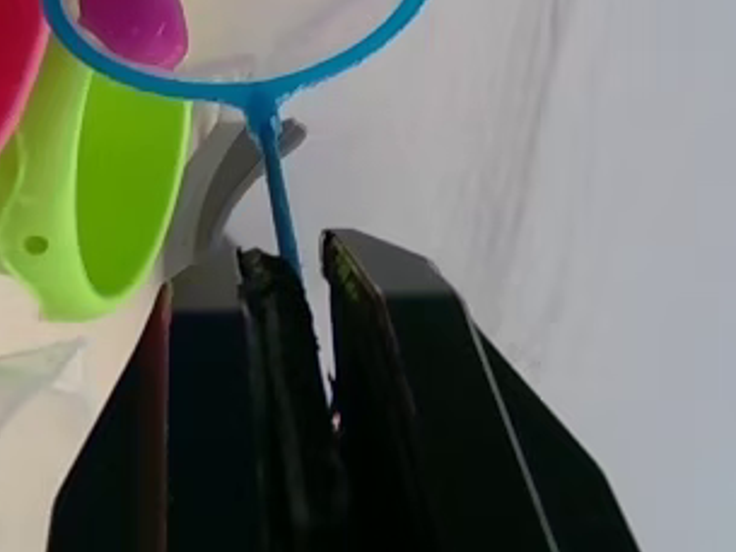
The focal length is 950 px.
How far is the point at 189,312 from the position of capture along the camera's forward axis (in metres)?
0.074

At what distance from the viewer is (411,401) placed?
2.63 inches

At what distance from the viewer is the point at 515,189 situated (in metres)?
0.740

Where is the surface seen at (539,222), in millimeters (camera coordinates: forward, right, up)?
(744, 128, 42)

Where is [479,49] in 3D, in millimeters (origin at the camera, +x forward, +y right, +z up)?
(732, 83, 174)

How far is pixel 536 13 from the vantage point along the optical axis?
2.399ft

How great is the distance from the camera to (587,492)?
0.216 ft

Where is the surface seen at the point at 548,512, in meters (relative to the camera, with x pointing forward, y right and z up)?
(0.064, 0.011, -0.015)

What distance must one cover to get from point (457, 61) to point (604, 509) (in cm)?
68.5

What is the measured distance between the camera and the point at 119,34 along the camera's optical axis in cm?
17.1

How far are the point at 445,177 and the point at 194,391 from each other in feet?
2.230

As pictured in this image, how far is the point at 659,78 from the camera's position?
72.1 cm

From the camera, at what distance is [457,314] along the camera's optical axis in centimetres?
7.4

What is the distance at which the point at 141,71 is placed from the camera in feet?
0.558
